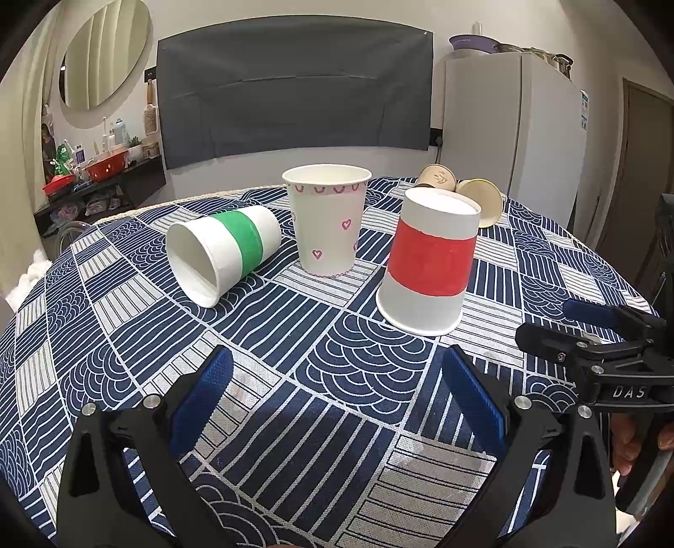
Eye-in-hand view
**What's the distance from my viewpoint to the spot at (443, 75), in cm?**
84.6 cm

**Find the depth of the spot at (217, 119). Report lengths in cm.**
80.5 cm

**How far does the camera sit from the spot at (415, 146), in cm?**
103.0 cm

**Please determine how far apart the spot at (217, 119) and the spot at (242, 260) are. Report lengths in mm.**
937 mm

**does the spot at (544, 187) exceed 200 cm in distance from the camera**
No

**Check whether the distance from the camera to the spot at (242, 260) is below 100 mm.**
No

